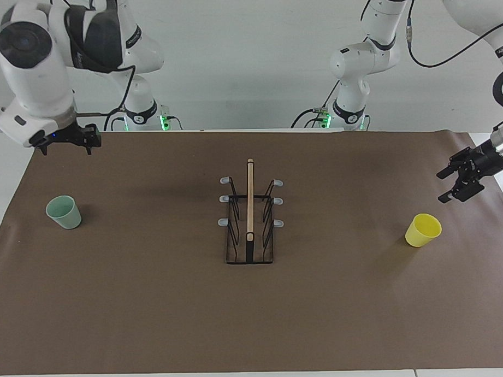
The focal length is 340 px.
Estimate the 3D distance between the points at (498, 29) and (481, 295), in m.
0.663
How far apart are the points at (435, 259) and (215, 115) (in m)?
1.425
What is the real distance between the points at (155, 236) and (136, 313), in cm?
22.3
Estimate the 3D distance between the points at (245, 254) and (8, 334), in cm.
61.6
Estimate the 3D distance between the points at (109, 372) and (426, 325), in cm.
78.0
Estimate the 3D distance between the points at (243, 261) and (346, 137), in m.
0.618
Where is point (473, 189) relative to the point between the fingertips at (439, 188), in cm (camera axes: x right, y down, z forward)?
1.6, 0.4, -10.9
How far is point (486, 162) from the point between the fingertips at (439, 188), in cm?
14.1
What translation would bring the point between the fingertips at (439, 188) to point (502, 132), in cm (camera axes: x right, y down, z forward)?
4.8, -11.7, -15.4
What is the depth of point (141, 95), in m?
1.220
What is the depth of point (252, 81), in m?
1.808
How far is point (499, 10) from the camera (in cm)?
71.5
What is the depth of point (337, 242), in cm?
98.7
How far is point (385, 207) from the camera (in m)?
1.055
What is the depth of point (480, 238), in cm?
100.3
